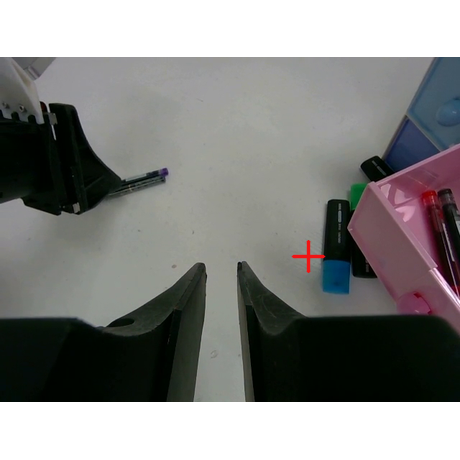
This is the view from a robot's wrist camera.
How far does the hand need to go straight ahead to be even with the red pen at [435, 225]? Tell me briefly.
Something like 6.0 centimetres.
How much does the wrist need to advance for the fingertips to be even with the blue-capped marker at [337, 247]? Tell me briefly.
About 9.6 centimetres along the axis.
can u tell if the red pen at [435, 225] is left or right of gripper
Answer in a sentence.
The answer is right.
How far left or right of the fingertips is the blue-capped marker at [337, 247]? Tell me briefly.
Roughly 11.6 centimetres right.
